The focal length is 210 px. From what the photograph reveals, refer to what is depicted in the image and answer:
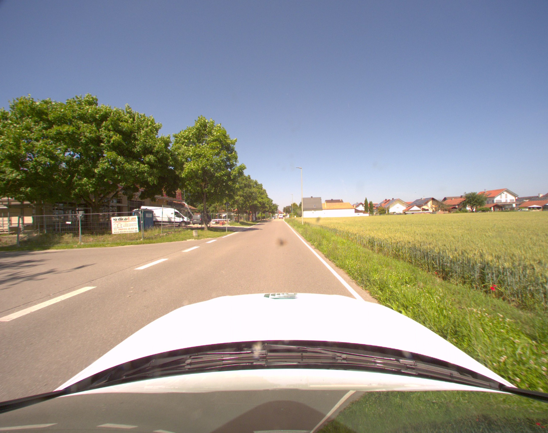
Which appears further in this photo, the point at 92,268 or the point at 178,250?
the point at 178,250

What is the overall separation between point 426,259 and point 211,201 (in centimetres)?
1698

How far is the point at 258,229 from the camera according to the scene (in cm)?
2419

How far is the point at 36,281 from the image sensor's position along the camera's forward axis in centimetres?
519

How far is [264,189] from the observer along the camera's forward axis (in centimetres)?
6364

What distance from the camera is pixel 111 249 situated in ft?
34.8

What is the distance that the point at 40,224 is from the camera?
14228 mm

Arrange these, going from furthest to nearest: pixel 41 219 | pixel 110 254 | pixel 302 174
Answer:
pixel 302 174 → pixel 41 219 → pixel 110 254

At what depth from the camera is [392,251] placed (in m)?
7.11

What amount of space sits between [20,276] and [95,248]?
605 cm

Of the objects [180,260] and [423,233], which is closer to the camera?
[180,260]

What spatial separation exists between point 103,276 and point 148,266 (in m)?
1.16

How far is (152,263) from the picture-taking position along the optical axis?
6885 mm

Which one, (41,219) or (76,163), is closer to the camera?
(76,163)

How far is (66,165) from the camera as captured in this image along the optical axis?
13.8 metres

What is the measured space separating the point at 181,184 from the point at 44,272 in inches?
521

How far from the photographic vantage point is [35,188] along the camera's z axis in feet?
43.2

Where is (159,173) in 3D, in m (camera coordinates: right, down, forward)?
(-9.00, -3.16, 15.62)

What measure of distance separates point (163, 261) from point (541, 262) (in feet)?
31.0

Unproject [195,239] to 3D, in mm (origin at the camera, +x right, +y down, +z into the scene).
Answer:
(-5694, 1604, 14095)

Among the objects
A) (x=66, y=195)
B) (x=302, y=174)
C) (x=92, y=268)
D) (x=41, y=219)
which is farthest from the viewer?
(x=302, y=174)

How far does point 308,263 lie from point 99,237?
15376 mm

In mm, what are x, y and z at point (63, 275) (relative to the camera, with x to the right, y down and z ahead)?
(-5919, 1635, 5657)
